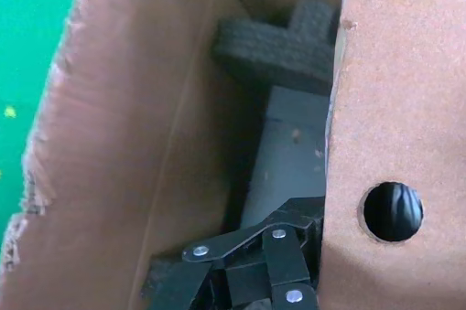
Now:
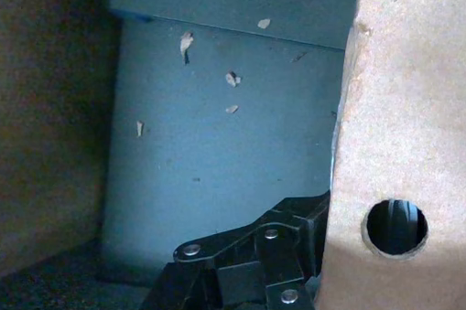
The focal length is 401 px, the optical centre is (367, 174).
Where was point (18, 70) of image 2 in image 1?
[218, 142]
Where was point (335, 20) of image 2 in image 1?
hidden
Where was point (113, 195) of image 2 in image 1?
[249, 206]
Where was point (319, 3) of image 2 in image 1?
hidden
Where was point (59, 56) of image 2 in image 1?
[232, 135]
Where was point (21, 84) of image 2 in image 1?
[218, 148]
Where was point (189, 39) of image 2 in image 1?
[298, 131]
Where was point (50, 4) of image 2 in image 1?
[234, 111]
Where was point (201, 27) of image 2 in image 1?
[305, 126]
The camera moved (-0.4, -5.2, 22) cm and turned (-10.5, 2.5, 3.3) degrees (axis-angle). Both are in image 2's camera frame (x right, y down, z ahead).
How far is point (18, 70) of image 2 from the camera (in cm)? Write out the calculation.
In image 1: (218, 142)
Lens distortion: too large to triangulate
Depth by eye ≈ 21.4 cm
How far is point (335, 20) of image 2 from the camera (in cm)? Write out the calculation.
In image 1: hidden, so can't triangulate
Depth by eye ≈ 22.4 cm
